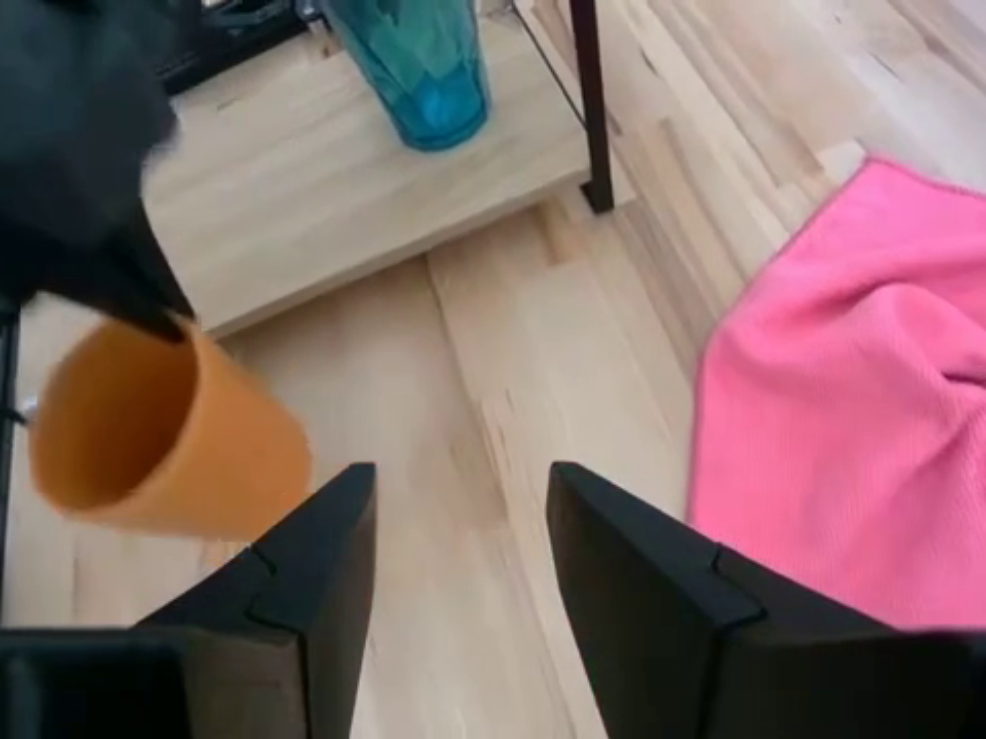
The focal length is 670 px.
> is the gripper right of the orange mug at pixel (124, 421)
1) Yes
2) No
1
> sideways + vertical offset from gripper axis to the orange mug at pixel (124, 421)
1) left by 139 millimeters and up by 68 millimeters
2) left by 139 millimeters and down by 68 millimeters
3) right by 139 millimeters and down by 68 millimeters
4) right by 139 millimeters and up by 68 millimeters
2
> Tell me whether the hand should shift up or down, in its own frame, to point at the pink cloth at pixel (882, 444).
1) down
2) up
1
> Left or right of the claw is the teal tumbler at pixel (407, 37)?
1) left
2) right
1
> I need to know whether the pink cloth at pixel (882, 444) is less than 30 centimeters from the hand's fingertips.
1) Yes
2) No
1
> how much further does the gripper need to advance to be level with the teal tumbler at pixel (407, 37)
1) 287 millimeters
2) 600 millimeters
1
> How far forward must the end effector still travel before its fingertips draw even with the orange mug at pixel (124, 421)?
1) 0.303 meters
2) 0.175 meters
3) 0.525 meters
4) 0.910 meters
2
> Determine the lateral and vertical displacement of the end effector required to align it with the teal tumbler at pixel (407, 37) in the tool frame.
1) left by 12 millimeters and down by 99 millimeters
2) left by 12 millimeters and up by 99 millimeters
2
